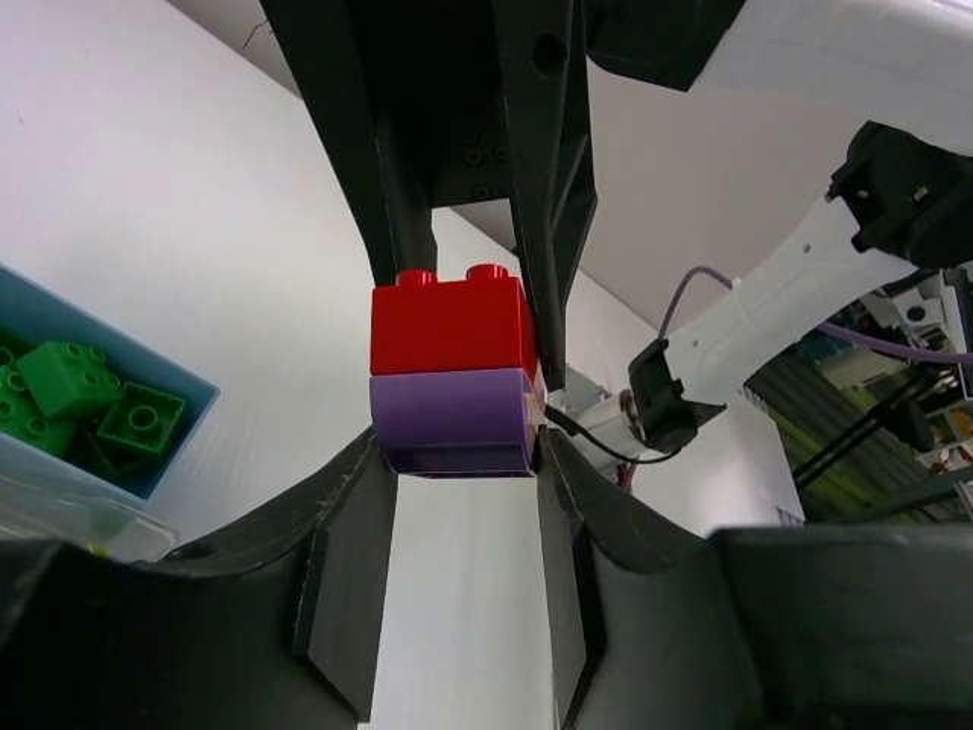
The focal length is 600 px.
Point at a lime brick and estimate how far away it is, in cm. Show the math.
Position in the image: (69, 380)
Edges: (51, 343), (91, 416)
Apparent span = sqrt((91 - 51)^2 + (416 - 343)^2) = 83 px
Physical span: about 4.1 cm
Distance from the camera = focal length * physical span / apparent span = 600 * 4.1 / 83 = 29.6 cm
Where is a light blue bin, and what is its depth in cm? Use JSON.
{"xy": [32, 311], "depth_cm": 29.4}
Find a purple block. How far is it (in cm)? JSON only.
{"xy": [444, 425], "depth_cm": 12.1}
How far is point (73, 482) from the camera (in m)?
0.263
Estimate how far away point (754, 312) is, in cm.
45.2
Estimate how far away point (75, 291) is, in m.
0.365
